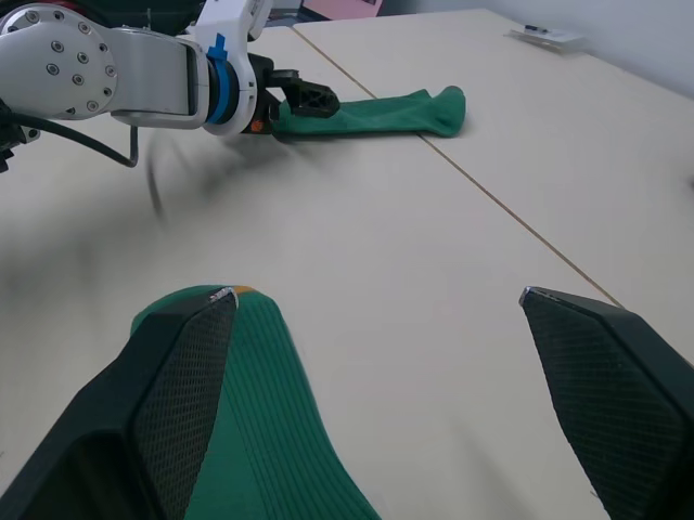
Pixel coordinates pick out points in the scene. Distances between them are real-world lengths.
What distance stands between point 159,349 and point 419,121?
1.260 ft

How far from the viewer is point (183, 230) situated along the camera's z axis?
290mm

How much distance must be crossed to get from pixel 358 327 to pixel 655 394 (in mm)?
183

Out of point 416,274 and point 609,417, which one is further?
point 416,274

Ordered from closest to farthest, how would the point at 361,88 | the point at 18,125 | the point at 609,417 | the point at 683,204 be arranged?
the point at 609,417 → the point at 18,125 → the point at 683,204 → the point at 361,88

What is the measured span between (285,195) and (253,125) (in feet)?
0.22

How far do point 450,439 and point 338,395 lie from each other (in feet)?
0.18

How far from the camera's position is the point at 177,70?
0.862ft

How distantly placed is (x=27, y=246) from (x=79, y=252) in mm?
34

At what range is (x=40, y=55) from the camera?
0.668 ft

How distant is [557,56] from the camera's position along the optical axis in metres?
0.60

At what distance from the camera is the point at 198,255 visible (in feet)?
0.90

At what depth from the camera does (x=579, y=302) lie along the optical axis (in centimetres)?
8.2

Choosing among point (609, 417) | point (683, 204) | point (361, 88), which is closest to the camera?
point (609, 417)

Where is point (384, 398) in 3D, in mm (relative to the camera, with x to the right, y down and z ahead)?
(19, 69, 209)

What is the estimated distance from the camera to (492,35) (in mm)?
646

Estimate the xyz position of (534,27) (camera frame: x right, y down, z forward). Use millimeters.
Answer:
(287, -353, 638)

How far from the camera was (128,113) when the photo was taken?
0.25m

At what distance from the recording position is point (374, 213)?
0.32m

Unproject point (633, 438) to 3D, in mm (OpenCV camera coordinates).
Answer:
(44, 27, 64)

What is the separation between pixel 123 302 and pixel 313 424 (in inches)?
5.25

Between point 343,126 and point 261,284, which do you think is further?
point 343,126

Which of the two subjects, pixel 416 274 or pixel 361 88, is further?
pixel 361 88
